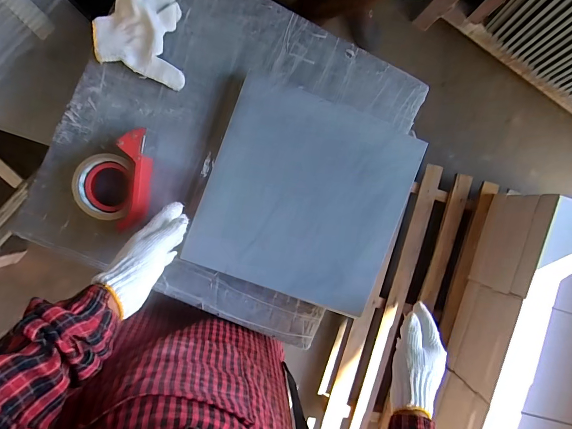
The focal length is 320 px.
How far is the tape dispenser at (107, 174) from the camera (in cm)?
47.5
